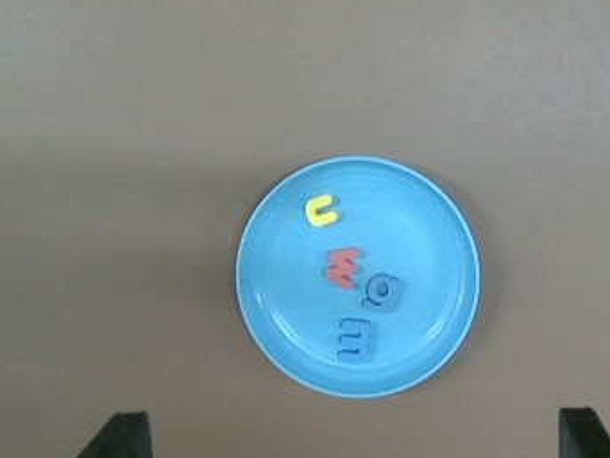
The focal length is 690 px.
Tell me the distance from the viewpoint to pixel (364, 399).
roughly 603 millimeters

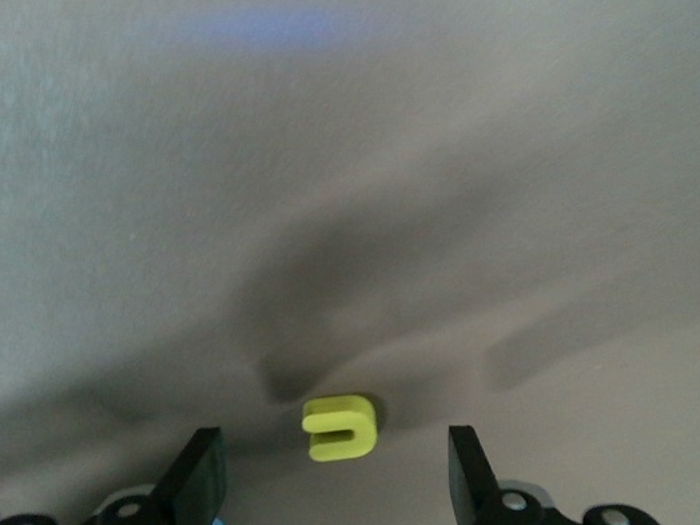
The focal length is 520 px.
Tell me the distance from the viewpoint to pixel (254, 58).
roughly 123 millimeters

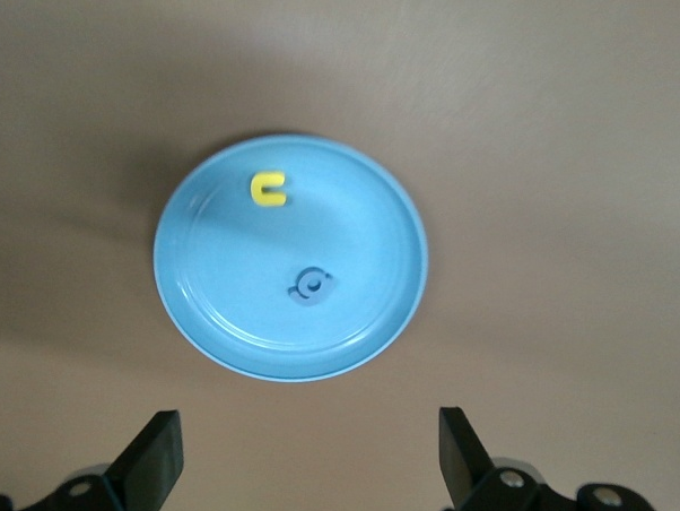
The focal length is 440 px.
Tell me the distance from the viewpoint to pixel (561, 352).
roughly 396 millimeters

